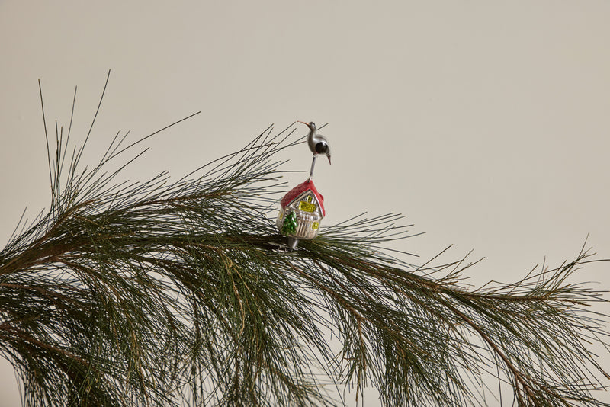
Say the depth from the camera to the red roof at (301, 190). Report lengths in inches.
37.8
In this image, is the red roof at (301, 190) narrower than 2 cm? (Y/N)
N
